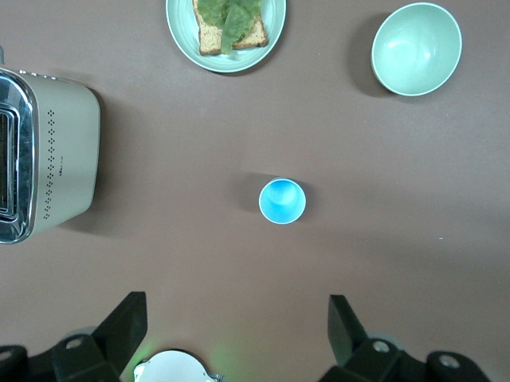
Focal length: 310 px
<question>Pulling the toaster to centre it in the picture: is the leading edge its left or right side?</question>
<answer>right</answer>
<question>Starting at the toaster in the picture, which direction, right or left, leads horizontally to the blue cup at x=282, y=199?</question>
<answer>right</answer>
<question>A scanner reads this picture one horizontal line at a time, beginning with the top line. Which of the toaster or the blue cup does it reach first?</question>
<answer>the toaster</answer>
